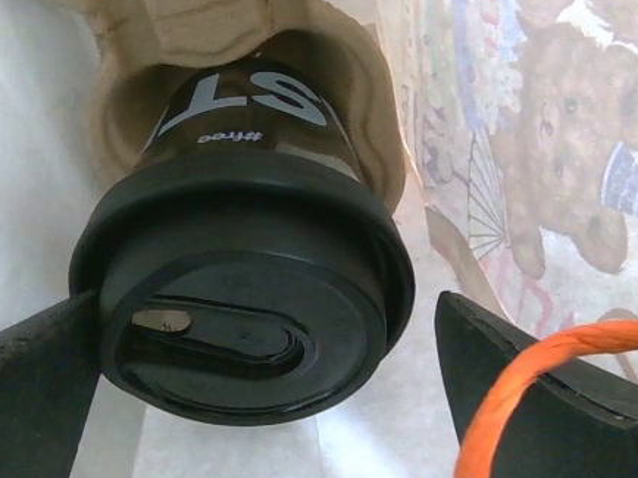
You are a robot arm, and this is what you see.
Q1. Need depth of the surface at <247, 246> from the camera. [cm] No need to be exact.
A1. Roughly 12cm

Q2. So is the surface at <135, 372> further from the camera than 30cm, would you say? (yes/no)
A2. No

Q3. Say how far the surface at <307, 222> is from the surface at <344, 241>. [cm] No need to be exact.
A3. Roughly 1cm

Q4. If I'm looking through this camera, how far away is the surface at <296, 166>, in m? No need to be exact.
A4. Roughly 0.13m

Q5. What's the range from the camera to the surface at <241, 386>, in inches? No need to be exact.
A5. Roughly 6in

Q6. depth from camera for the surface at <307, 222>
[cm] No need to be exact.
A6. Roughly 13cm

